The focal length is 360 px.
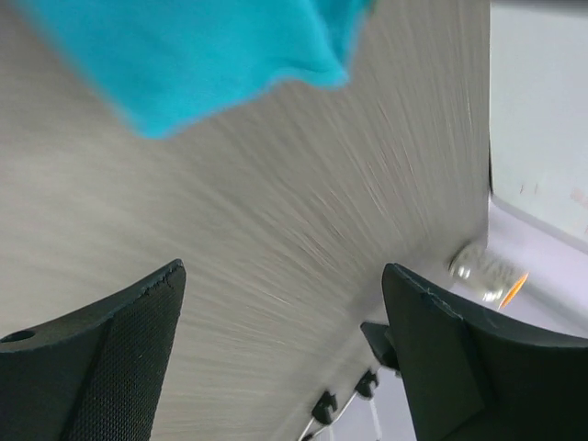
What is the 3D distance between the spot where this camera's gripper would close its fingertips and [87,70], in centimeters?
13.0

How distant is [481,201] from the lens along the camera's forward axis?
66.7 cm

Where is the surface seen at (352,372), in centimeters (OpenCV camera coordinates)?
(11.7, 30.6, 73.4)

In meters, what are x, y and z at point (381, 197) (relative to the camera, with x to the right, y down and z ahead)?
(0.103, -0.029, 0.429)

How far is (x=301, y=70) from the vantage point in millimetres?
218

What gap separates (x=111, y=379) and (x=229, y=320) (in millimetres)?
290

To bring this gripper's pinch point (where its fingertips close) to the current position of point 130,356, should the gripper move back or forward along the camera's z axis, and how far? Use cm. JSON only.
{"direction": "back", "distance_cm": 5.2}

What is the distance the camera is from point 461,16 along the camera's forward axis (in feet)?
1.115

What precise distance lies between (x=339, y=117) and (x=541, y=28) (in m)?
0.220

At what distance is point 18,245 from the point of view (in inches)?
7.99

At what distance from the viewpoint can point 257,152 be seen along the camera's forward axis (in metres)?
0.275

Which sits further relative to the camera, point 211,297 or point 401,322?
point 211,297

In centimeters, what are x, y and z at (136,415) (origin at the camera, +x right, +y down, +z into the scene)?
(-4.5, 5.5, 10.1)

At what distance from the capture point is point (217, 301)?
0.340 meters

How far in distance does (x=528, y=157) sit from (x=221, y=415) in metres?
0.550

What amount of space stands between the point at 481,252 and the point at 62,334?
0.778 meters

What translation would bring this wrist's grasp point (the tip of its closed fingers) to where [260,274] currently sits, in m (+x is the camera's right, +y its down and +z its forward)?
(-0.031, 0.033, 0.211)

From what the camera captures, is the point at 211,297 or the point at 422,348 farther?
the point at 211,297

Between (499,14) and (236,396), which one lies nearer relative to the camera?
(499,14)

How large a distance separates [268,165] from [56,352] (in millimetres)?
235

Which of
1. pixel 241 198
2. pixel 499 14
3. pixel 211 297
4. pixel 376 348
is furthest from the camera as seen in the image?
pixel 376 348

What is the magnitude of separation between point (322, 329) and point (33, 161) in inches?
16.76

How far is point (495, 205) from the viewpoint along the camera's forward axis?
0.684 m

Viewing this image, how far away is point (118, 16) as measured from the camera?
16.1cm

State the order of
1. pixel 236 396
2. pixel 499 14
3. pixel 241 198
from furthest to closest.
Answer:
pixel 236 396, pixel 499 14, pixel 241 198

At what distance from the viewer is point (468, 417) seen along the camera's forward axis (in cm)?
8.2

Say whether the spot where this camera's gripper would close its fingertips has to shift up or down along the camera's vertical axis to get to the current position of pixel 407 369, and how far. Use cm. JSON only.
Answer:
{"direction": "down", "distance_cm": 3.2}
